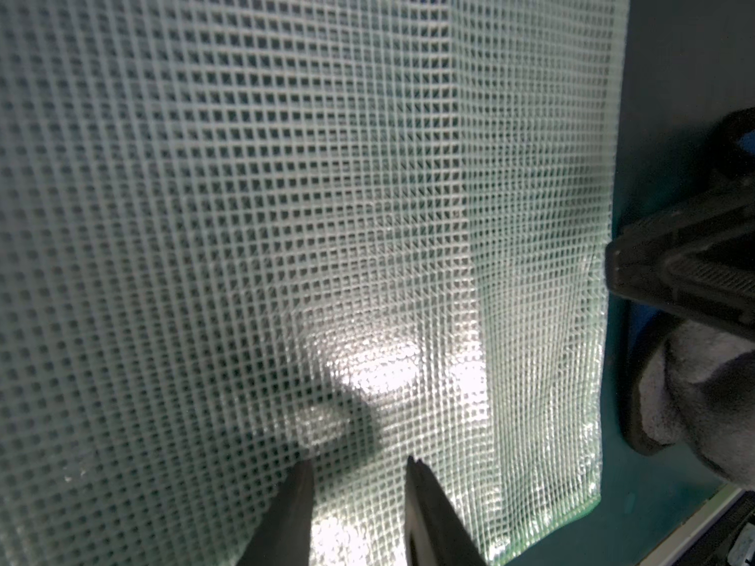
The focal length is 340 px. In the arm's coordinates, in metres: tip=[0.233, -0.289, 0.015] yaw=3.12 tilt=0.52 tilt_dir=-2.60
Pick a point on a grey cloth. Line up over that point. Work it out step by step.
Grey cloth: at (698, 416)
Spot straight below the gripper: (355, 469)
Offset right in the picture ≈ 0.161 m
Offset up in the picture ≈ -0.015 m (measured parallel to the ground, though from here the point appears above the landing spot)
Picture right, in the arm's axes = (cos(yaw), sin(yaw)) = (cos(3.12), sin(3.12)) = (-1.000, 0.022)
Picture up, in the arm's axes = (-sin(yaw), cos(yaw)) = (-0.022, -1.000)
Move = offset right · picture right + offset up · picture up = 0.161 · (-1.000, 0.022) + (-0.015) · (-0.022, -1.000) = (-0.161, 0.019) m
Target = tip + move = (0.233, -0.289) + (-0.161, 0.019) = (0.072, -0.270) m
Distance to move = √((-0.161)² + 0.019²) = 0.162 m
Lined up before moving (within 0.02 m)? 0.162 ≥ 0.02, so no
